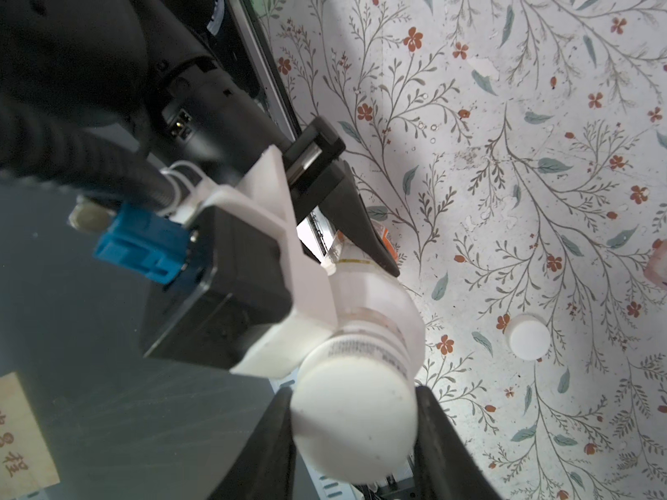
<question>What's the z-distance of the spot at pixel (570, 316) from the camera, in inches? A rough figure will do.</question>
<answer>about 10 in</answer>
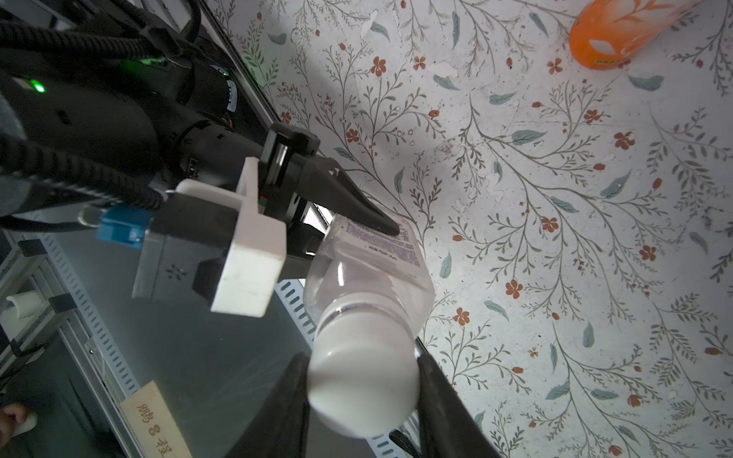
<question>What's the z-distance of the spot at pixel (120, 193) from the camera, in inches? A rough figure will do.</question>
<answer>about 4 in</answer>
